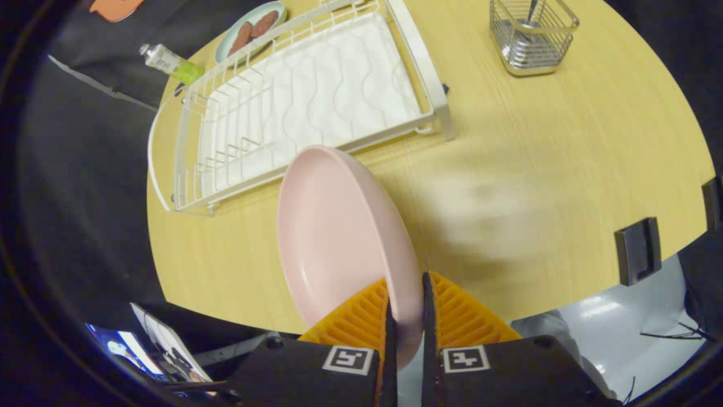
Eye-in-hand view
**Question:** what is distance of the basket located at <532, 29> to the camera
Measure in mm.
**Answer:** 143

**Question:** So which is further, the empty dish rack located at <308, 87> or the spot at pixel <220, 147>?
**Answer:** spot at pixel <220, 147>

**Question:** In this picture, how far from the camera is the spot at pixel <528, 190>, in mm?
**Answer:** 228

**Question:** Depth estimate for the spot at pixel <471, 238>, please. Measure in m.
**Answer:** 0.247

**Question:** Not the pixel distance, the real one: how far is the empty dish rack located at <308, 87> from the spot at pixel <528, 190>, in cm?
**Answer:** 32.9

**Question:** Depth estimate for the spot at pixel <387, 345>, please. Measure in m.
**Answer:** 0.085

